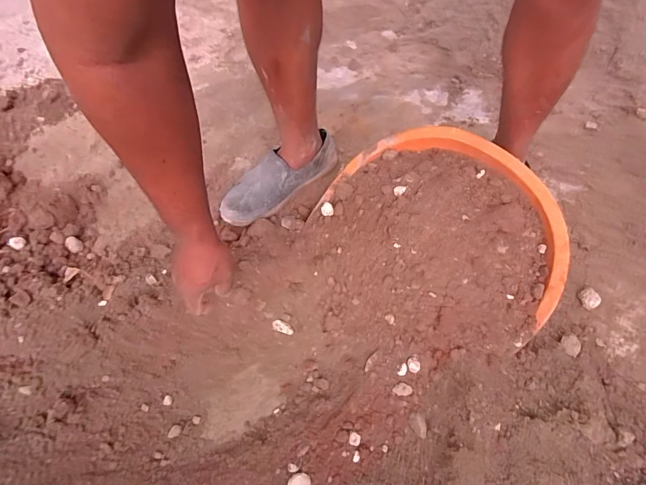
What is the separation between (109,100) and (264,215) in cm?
44.3

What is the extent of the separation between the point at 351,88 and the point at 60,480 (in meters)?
0.922

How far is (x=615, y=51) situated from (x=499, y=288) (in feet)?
2.658

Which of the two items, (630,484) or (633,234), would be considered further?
(633,234)

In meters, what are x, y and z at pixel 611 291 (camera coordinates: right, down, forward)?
(0.558, 0.094, 0.670)

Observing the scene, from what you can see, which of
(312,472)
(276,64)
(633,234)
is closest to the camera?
(312,472)

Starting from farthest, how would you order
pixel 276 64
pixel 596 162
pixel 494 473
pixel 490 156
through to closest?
pixel 596 162 > pixel 490 156 > pixel 276 64 > pixel 494 473

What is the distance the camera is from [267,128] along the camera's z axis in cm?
87.6

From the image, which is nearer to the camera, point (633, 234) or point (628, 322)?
point (628, 322)

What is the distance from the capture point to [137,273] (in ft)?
2.261

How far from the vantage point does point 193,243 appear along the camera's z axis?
0.475m

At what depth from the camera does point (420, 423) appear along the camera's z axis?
0.516m

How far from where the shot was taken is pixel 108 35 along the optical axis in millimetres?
275

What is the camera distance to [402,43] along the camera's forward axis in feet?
3.381

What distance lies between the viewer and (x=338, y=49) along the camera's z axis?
3.342 feet

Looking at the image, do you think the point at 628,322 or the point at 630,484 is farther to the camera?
the point at 628,322

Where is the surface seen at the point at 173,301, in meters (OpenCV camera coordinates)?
(-0.240, 0.097, 0.638)

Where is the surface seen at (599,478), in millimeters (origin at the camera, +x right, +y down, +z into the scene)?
(371, 315, 461)

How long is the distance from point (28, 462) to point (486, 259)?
0.677 m

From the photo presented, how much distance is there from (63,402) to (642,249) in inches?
41.56

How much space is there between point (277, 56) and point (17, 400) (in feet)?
1.984

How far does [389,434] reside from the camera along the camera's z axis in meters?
0.523

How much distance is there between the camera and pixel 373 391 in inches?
21.26
